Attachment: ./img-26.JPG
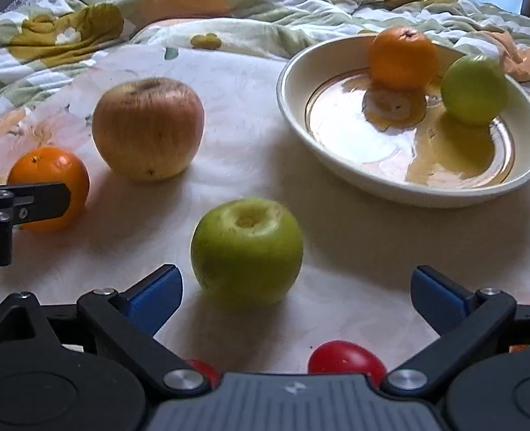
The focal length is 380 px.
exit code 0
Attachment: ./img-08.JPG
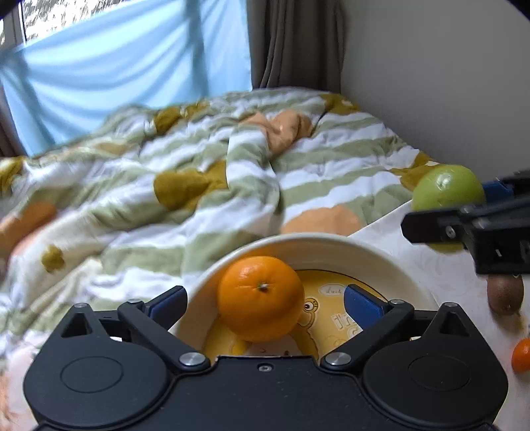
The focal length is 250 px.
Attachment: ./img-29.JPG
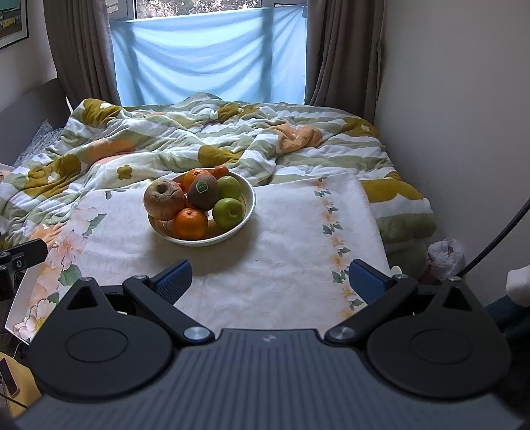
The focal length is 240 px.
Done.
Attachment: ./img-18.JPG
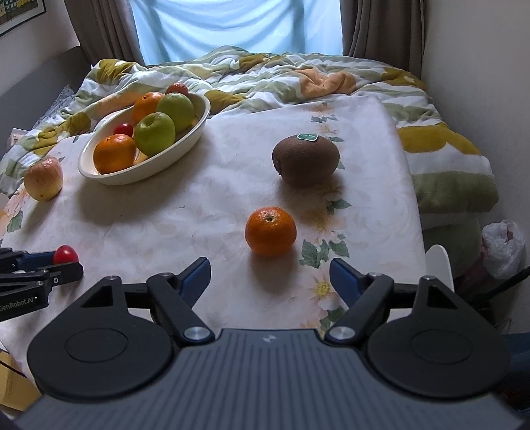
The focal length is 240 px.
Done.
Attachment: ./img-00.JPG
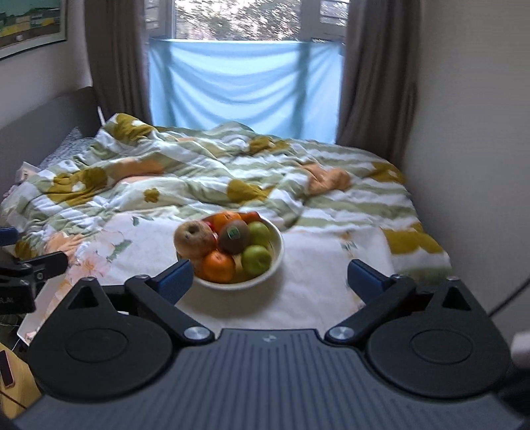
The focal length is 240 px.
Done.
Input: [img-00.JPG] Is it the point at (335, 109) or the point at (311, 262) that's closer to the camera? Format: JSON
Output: {"estimate": "point at (311, 262)"}
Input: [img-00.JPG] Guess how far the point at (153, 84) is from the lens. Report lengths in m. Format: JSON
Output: {"estimate_m": 1.448}
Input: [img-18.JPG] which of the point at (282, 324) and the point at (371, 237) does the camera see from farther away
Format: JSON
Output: {"estimate": "point at (371, 237)"}
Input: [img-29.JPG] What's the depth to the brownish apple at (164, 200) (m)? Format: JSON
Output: {"estimate_m": 0.372}
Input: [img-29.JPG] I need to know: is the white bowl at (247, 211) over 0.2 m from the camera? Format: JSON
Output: {"estimate": true}
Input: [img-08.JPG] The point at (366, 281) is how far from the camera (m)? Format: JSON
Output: {"estimate_m": 0.187}
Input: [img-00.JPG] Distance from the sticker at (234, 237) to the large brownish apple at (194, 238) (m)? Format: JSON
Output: {"estimate_m": 0.067}
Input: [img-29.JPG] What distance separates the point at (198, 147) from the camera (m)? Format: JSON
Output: {"estimate_m": 0.885}
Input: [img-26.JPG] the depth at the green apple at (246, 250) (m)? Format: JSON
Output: {"estimate_m": 0.154}
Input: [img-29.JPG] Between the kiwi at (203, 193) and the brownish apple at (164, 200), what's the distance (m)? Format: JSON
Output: {"estimate_m": 0.065}
